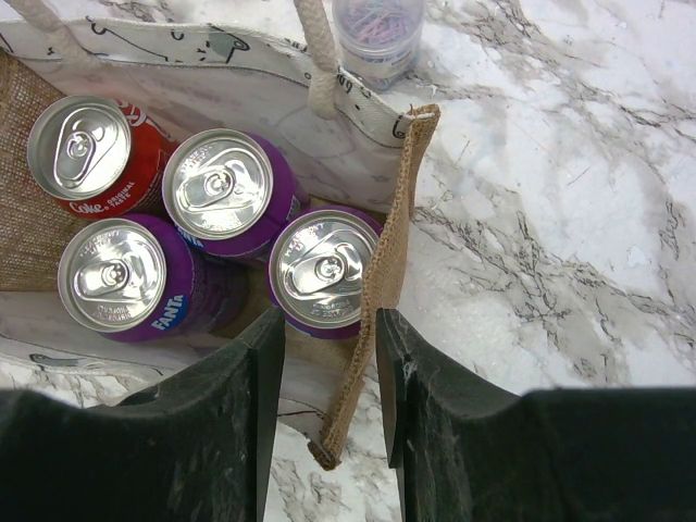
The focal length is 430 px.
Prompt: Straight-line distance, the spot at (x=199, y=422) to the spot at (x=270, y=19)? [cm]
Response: roughly 34.8 centimetres

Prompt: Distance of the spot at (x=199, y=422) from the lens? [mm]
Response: 62 millimetres, roughly.

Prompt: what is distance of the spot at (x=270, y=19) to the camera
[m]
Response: Looks like 0.332 metres.

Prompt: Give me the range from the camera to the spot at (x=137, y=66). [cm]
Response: Somewhere near 19.9 centimetres.

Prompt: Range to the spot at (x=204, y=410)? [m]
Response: Maybe 0.066 metres.

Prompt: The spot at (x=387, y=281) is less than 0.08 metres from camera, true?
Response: no

